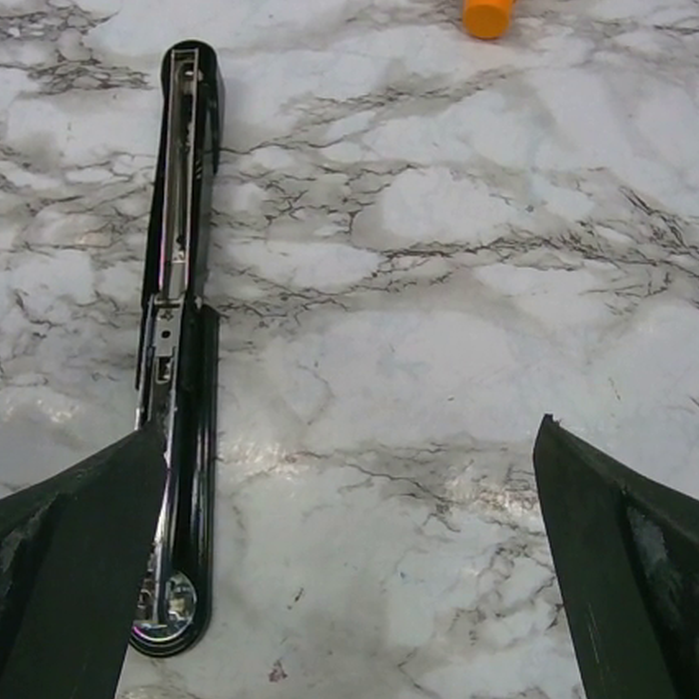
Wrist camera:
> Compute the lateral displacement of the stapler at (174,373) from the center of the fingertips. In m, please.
0.078m to the left, more or less.
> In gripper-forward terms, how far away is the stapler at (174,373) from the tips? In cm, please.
Around 9.2cm to go.
